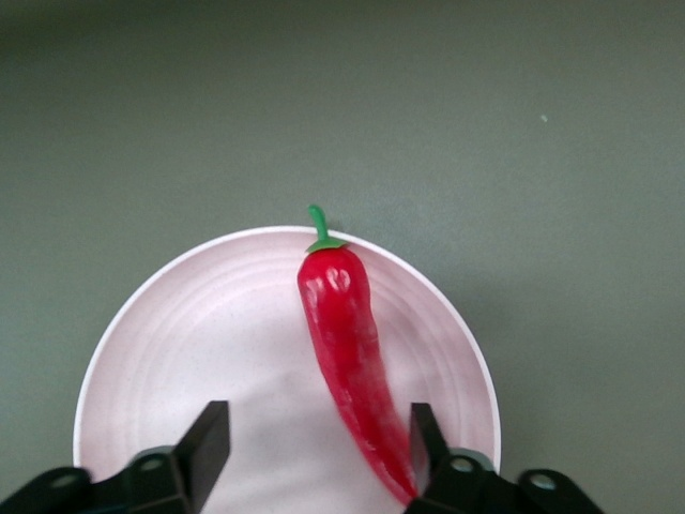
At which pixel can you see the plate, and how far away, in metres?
(204,321), 0.214 metres

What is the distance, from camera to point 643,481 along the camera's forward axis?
0.21 meters

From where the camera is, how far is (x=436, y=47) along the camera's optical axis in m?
0.23

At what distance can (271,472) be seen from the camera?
0.681ft

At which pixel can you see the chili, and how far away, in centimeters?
[348,349], 18.9 centimeters

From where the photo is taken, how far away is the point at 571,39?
0.23 m

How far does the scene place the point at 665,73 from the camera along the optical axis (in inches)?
8.81

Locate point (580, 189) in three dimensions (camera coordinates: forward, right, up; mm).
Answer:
(220, 126, 39)

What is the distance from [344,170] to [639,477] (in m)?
0.22

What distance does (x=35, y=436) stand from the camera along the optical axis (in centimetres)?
21.9

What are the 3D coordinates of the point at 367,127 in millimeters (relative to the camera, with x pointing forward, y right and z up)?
(227, 12, 73)

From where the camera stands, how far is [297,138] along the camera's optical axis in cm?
22.8

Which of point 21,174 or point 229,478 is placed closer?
point 229,478

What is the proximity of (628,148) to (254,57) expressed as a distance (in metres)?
0.21

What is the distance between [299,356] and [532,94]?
188 mm

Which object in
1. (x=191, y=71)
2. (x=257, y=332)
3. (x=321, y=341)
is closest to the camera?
(x=321, y=341)

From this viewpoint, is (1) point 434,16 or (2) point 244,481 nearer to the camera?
(2) point 244,481

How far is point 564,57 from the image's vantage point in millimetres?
227

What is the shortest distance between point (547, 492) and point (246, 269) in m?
0.16
